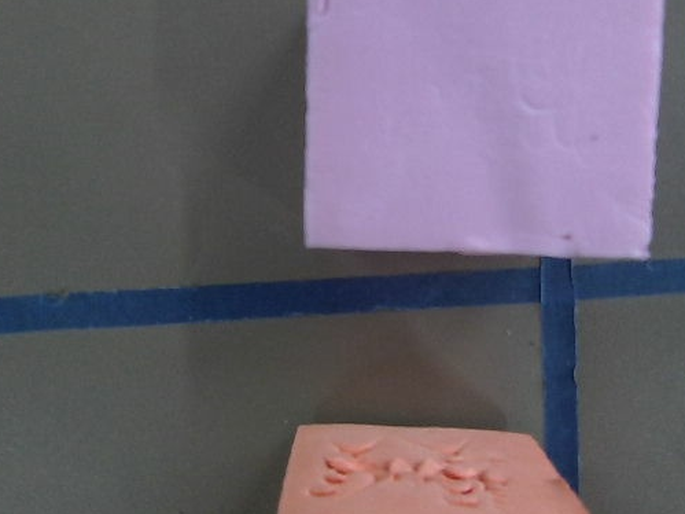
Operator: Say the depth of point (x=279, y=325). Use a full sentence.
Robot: The z-distance from the camera to point (x=279, y=325) is 171 mm.
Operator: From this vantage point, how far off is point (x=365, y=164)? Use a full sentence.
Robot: The distance between the lens and point (x=365, y=164) is 109 mm.
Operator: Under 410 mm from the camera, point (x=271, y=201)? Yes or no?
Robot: Yes
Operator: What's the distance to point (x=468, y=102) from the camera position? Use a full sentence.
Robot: The range from the camera to point (x=468, y=102) is 108 mm.
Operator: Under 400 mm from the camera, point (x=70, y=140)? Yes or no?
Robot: Yes
